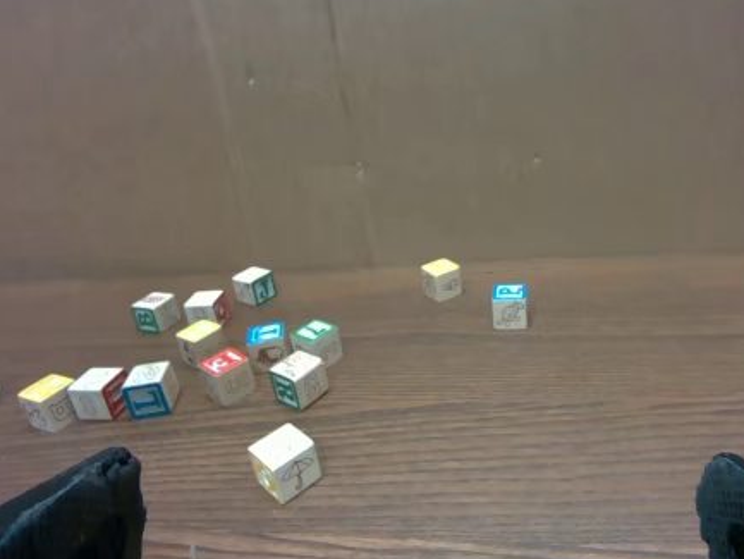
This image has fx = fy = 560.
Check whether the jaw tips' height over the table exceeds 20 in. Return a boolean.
false
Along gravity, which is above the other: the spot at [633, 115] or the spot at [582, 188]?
the spot at [633, 115]
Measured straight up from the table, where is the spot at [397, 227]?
about 1.8 in
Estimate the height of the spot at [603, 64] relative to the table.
about 7.9 in
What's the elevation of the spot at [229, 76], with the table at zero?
about 8.9 in
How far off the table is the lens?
about 10.1 in
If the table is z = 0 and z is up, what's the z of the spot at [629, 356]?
about 0.0 in
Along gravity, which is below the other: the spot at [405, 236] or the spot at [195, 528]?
the spot at [195, 528]
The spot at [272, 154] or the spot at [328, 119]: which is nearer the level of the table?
the spot at [272, 154]
